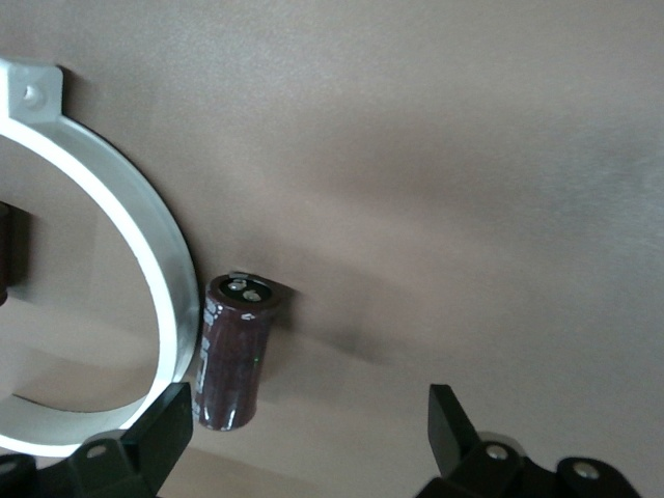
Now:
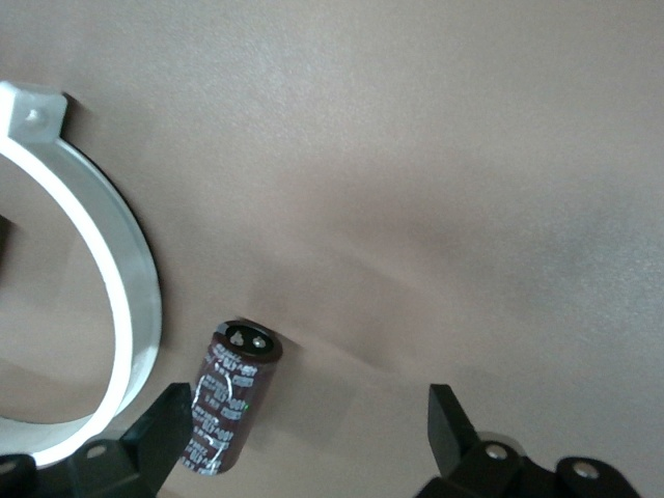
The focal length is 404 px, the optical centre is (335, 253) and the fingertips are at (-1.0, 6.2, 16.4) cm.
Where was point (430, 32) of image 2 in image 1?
out of view
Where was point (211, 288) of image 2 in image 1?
[241, 250]
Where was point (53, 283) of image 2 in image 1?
[84, 270]
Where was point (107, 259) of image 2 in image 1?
[135, 234]
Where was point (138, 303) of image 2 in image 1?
[173, 276]
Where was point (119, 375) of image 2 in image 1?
[167, 352]
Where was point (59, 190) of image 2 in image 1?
[74, 167]
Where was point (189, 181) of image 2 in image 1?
[204, 139]
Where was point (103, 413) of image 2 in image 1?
[155, 393]
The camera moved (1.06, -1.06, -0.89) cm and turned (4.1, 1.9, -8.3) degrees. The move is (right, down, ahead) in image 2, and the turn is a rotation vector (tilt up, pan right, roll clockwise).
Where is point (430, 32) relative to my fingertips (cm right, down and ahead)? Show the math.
Match in image 1: out of view, so can't triangulate
Estimated depth: about 14.6 cm
Right of the camera = (x - centre x) * depth / focal length = (430 - 335) * 14.6 / 404 = 3.4 cm
Down from the camera = (y - centre y) * depth / focal length = (32 - 253) * 14.6 / 404 = -8.0 cm
From the fingertips = (right, down, depth) - fingertips = (3.4, -8.0, 14.6) - (-1.0, 6.2, 16.4) = (4.4, -14.2, -1.8) cm
Would the fingertips close on that exact spot? no
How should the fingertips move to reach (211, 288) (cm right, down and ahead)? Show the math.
Match in image 1: (241, 250)
Lens distortion: small
With the camera's turn undone = (241, 250) rotated by (-4.1, -1.9, 8.3) degrees = (226, 264)
Parallax in y = 264 - 288 = -24 px
Pixels from centre = 264 - 253 = 11 px
Depth = (focal length * move down - pixels from centre * move ahead) / parallax = (404 * (-1.06) - 11 * (-0.89)) / (-24) = (-428.24 - (-9.79)) / (-24) = -418.45 / (-24) = 17.4 cm
Right of the camera = (x - centre x) * depth / focal length = (211 - 335) * 17.4 / 404 = -5.3 cm
Down from the camera = (y - centre y) * depth / focal length = (288 - 253) * 17.4 / 404 = 1.5 cm
From the fingertips = (right, down, depth) - fingertips = (-5.3, 1.5, 17.4) - (-1.0, 6.2, 16.4) = (-4.3, -4.7, 1.0) cm
Would the fingertips close on that exact spot? no
